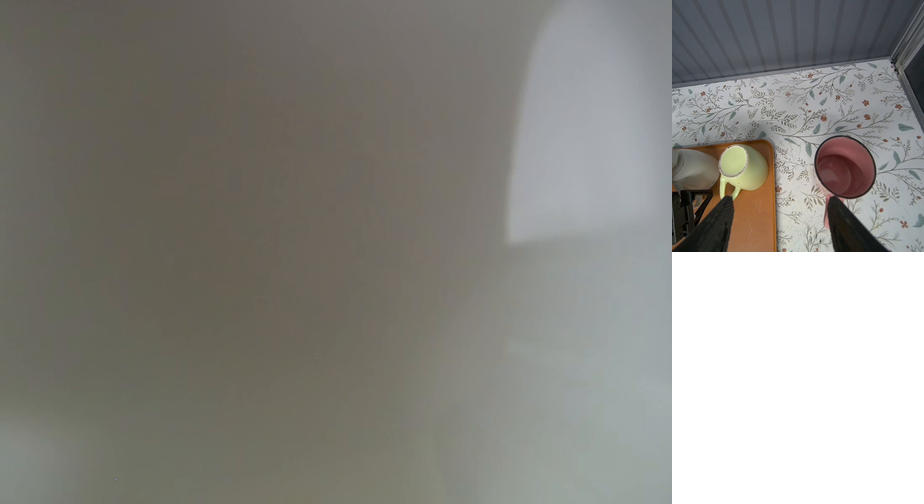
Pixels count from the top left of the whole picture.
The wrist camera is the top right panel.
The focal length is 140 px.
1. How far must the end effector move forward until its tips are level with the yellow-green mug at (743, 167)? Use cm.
That'd be 12.5 cm.
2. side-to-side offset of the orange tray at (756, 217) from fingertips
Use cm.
For the orange tray at (756, 217): 5.5 cm to the left.
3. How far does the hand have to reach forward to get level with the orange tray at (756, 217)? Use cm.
About 12.2 cm.
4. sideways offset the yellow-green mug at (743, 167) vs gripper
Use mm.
About 69 mm to the left.
